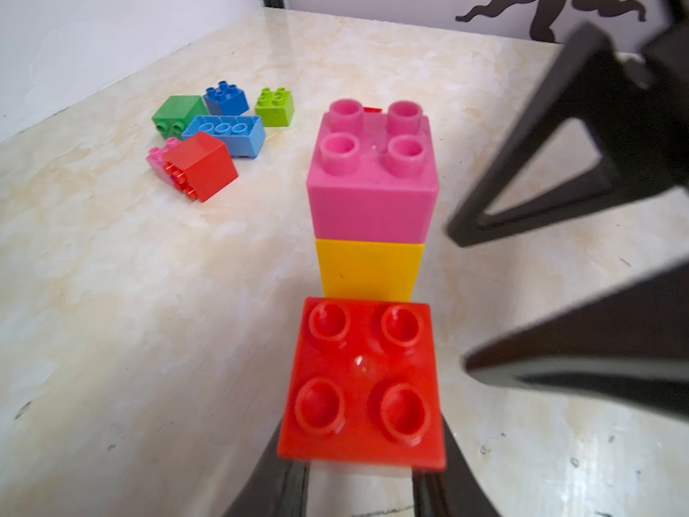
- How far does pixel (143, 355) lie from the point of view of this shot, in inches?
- 6.8in, roughly.
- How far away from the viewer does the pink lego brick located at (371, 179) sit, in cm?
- 6.7cm or so.
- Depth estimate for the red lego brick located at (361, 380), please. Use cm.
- I'd say 6.6cm.
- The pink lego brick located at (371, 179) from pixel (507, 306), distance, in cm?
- Roughly 14.7cm.
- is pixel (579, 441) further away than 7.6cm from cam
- Yes
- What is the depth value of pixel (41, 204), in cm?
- Roughly 25.1cm.
